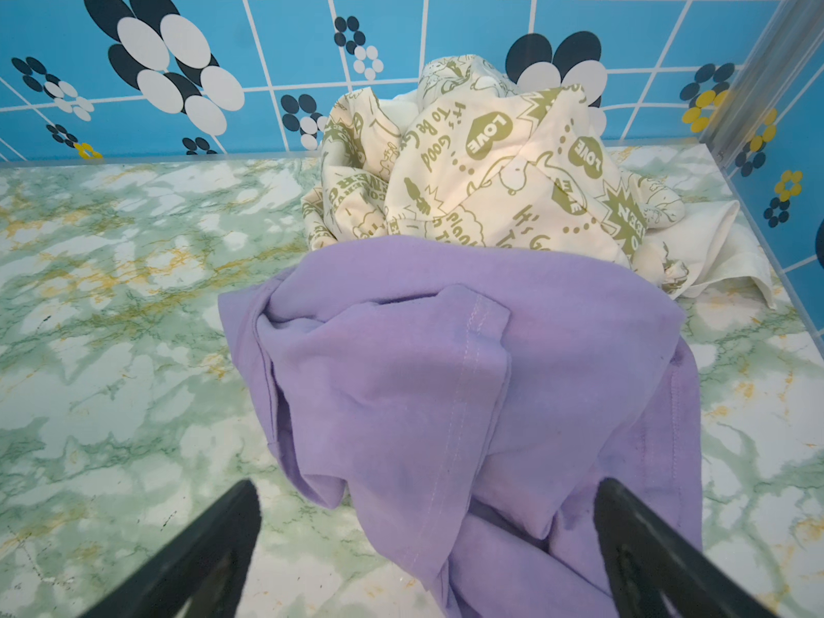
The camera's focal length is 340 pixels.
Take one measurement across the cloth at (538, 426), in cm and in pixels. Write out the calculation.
Real size ≈ 33.5 cm
Edge pixels: (262, 426), (698, 426)
Apparent size = 698 - 262 = 436 px
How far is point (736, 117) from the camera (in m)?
0.426
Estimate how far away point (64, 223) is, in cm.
46.7
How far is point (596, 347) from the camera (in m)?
0.201
